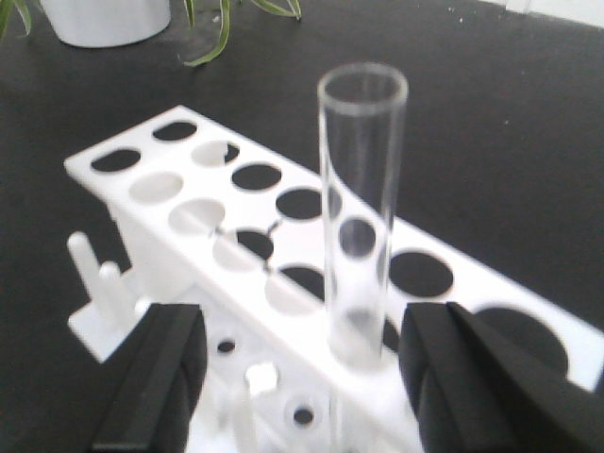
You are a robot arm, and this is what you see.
The distance from the spot at pixel column 501, row 129 to the white holed rack located at column 236, row 190 is thirty-one centimetres.
The straight-line distance between the spot at pixel column 372, row 415 and the spot at pixel column 417, row 196 is twenty-four centimetres.
The camera sees the white holed rack located at column 236, row 190 at a depth of twenty-two centimetres.
The distance from the camera to the spot at pixel column 493, row 220 is thirty-four centimetres.
The spot at pixel column 372, row 415 lies at roughly fourteen centimetres from the camera.
